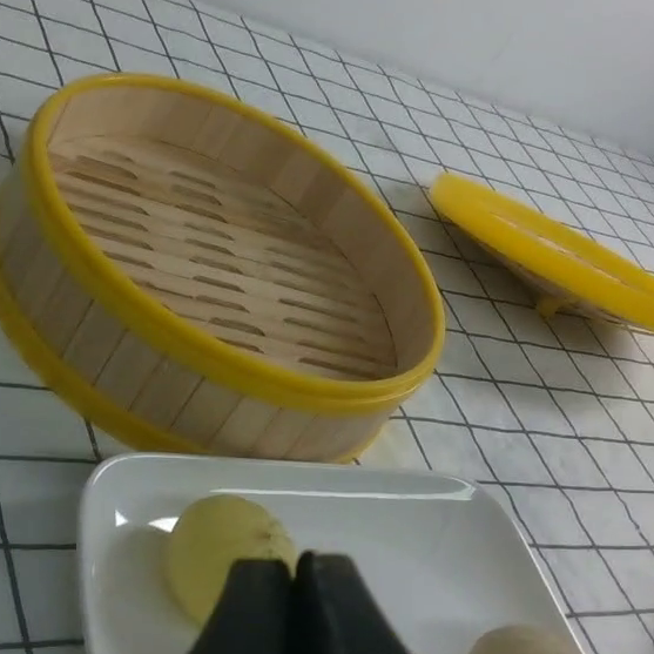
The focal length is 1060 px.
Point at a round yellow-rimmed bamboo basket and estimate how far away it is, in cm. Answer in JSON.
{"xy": [211, 287], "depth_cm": 52.2}
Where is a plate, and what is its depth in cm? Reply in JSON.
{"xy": [430, 539], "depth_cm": 50.2}
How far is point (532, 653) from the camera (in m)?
0.42
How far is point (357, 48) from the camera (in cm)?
96.6
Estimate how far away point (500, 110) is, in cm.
107.0
